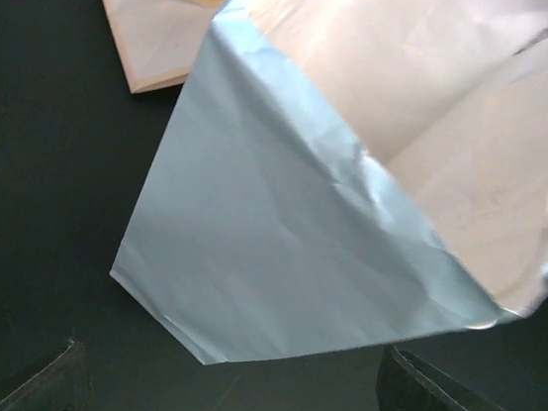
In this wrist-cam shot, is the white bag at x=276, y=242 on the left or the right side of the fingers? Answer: Right, judging by the image.
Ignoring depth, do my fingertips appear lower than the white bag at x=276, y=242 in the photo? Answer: Yes.
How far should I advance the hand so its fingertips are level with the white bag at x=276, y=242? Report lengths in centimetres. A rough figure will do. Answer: Estimated 5 centimetres.
